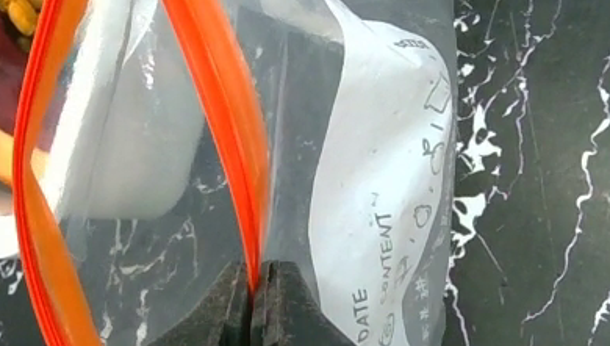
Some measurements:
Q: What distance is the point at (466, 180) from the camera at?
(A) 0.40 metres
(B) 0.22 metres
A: (A) 0.40 metres
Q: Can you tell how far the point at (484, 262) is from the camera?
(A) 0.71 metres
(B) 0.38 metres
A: (B) 0.38 metres
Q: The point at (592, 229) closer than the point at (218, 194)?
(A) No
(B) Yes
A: (B) Yes
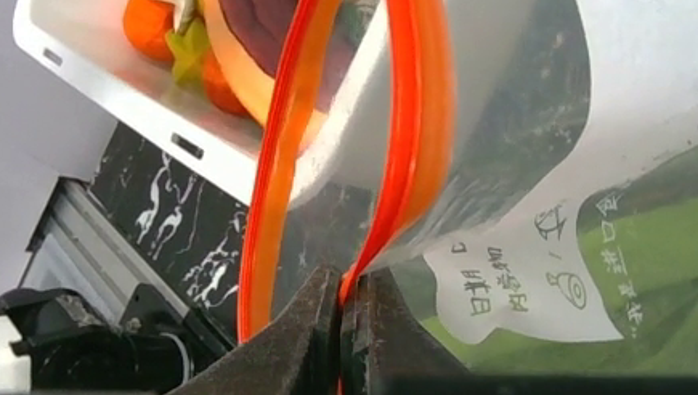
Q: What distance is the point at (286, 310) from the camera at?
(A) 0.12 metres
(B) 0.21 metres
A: (A) 0.12 metres
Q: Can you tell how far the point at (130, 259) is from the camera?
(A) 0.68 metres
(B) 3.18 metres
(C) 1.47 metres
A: (A) 0.68 metres
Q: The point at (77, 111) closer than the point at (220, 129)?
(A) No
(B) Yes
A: (A) No
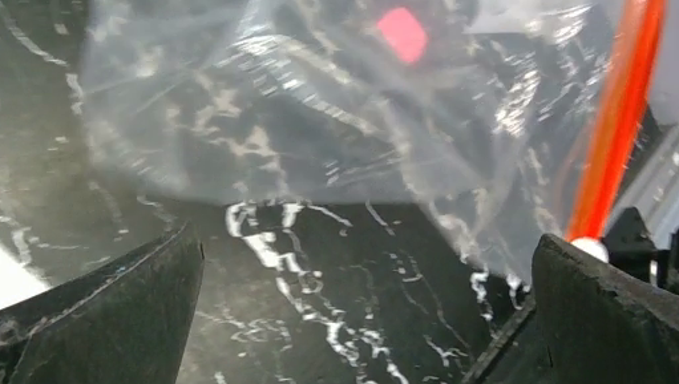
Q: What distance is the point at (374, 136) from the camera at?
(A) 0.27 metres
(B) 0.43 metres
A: (B) 0.43 metres
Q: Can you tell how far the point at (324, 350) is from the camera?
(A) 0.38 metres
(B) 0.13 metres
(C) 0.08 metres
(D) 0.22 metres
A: (A) 0.38 metres
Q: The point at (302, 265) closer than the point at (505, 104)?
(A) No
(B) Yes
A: (B) Yes
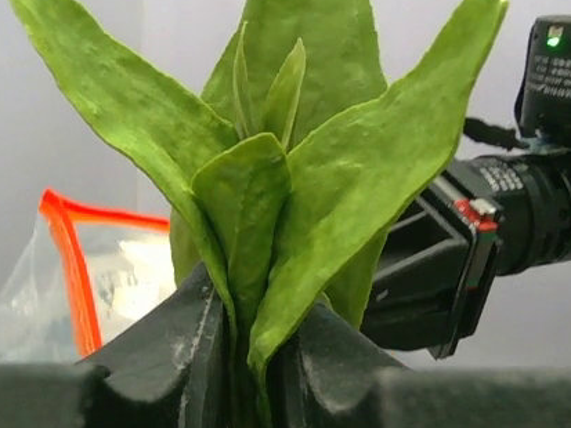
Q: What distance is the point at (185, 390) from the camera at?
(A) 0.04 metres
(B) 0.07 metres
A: (B) 0.07 metres
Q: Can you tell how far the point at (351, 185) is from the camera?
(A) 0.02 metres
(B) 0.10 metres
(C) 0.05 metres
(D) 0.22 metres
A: (B) 0.10 metres
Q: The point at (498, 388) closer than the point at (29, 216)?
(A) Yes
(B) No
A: (A) Yes
